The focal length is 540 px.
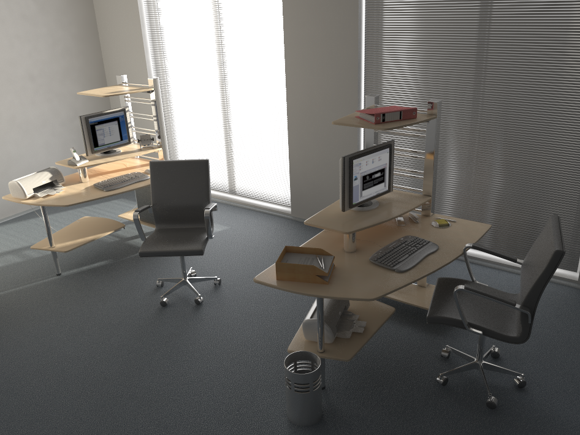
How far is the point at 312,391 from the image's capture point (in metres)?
3.02

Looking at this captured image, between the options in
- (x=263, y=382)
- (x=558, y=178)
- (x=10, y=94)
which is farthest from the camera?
(x=10, y=94)

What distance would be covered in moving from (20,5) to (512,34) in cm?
498

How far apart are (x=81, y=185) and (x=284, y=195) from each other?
2.10 metres

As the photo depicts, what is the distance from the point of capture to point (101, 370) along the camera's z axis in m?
3.63

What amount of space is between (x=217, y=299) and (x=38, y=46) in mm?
3799

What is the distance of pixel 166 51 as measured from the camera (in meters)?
6.20

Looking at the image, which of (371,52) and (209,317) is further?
(371,52)

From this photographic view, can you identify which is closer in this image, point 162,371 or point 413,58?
point 162,371

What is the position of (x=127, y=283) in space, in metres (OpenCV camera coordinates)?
(-1.41, 0.57, 4.70)

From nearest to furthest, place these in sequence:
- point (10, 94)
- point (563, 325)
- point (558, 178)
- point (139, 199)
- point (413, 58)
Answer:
1. point (563, 325)
2. point (558, 178)
3. point (413, 58)
4. point (139, 199)
5. point (10, 94)

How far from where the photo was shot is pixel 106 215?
618 cm

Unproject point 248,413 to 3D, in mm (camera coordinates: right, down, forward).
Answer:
(-248, 1157, 3215)

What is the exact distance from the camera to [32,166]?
6302 millimetres

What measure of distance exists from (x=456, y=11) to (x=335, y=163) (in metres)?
1.74

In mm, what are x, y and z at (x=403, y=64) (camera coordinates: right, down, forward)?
(966, -1312, 4640)

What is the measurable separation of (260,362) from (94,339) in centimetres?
127

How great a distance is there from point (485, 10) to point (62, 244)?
4010 millimetres

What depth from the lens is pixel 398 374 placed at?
3.48 m

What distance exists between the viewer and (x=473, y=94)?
172 inches

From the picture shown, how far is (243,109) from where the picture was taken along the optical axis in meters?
5.82

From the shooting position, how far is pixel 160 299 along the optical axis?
4448mm

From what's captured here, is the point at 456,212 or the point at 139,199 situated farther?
the point at 139,199
